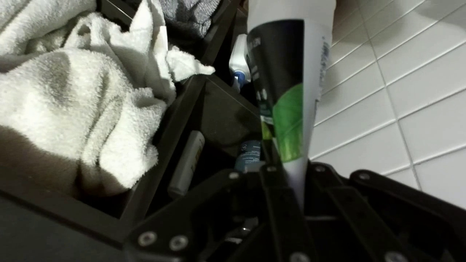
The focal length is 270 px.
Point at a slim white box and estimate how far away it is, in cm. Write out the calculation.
Position in the image: (187, 164)
Endpoints: (178, 162), (195, 168)
Apparent size = √((195 − 178)² + (168 − 162)²) = 18 px
Real size ≈ 3.0 cm
Distance from the camera = focal length × real size ÷ apparent size = 270 × 3.0 ÷ 18 = 45.0 cm
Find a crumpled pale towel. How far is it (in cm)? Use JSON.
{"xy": [91, 95], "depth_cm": 23.9}
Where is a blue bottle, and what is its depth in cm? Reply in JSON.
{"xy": [249, 154], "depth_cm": 42.5}
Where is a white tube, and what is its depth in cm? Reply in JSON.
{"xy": [280, 69], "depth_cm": 12.6}
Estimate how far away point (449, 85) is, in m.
0.33
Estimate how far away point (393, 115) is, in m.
0.37
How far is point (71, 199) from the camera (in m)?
0.21
